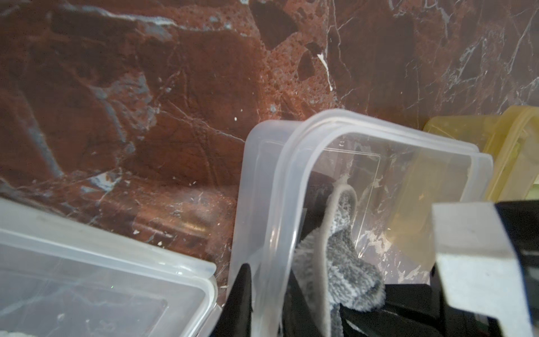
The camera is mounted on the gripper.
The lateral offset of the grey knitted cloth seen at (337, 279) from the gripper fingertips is 4.3 cm right.
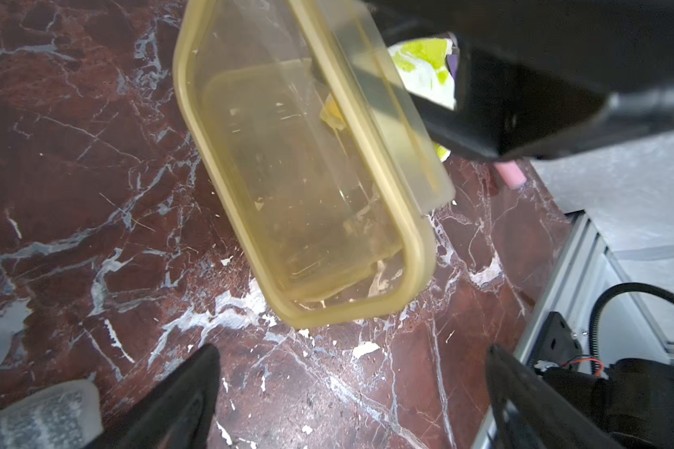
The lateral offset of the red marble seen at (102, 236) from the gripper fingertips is 17.7 cm left.
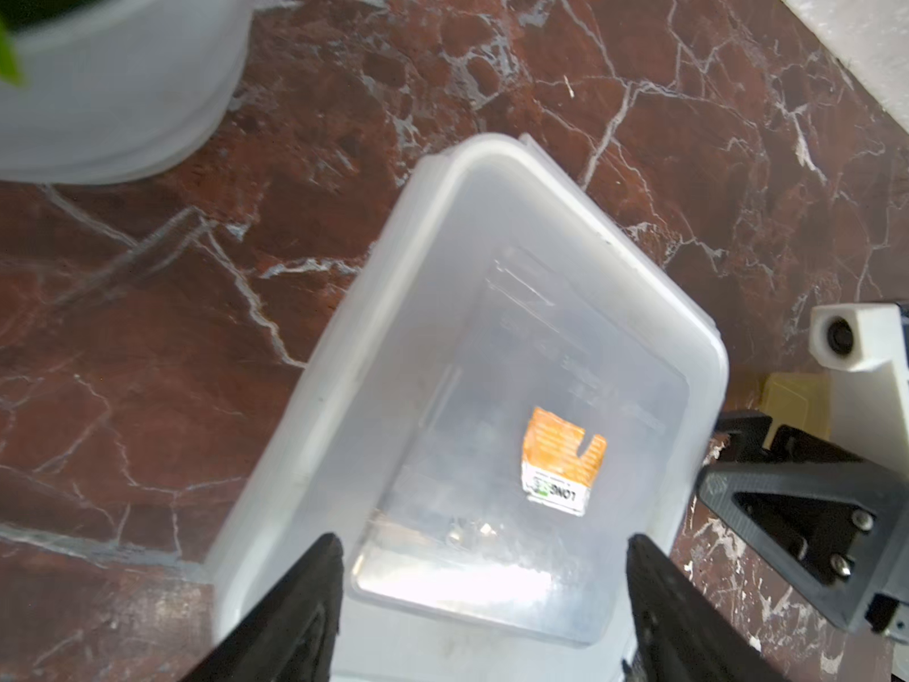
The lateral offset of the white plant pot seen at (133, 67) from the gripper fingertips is 6.3 cm left.
